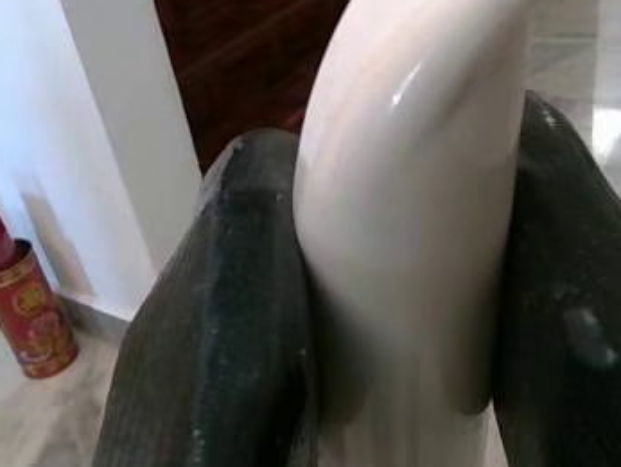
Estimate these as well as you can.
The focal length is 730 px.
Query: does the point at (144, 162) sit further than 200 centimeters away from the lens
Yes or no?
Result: no
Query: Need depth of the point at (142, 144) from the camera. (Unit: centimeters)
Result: Looks like 98.4 centimeters.
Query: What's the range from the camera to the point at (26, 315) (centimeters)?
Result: Estimated at 116.1 centimeters.
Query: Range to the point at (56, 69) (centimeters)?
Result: Approximately 90.4 centimeters.
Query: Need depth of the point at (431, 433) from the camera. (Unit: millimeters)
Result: Looks like 81 millimeters.
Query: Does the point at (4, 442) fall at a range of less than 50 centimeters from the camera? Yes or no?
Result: no
